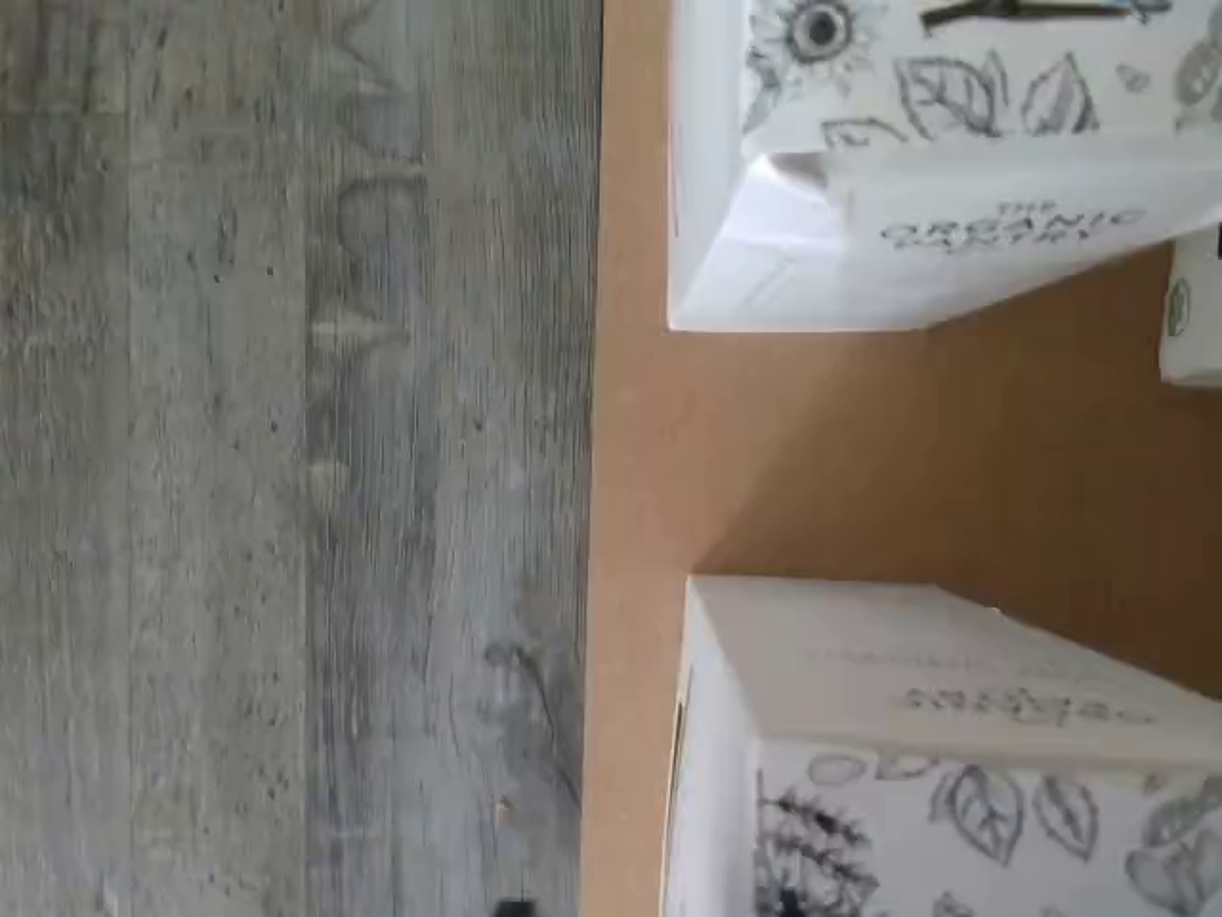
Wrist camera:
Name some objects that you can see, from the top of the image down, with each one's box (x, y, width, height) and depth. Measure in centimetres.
- white printed box: [668, 0, 554, 331]; 11.7 cm
- white printed box: [663, 577, 559, 340]; 11.9 cm

